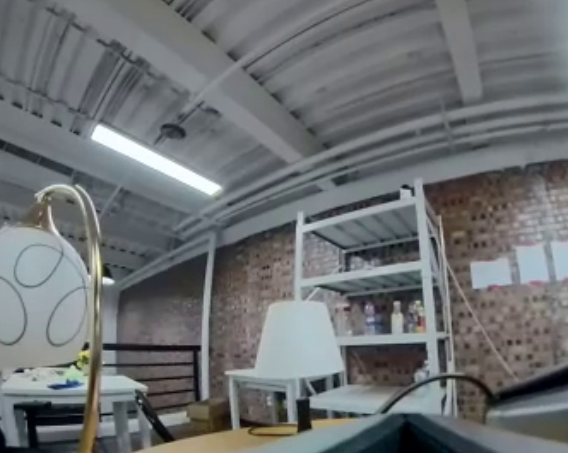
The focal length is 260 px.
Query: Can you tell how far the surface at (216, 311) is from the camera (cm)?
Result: 309.3
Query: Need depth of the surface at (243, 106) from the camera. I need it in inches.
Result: 71.4
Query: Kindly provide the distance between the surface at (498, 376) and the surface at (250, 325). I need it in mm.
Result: 2318
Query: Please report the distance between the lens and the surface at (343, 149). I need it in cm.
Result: 197.3
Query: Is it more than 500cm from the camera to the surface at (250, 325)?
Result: no
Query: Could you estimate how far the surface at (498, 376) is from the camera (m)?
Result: 1.030
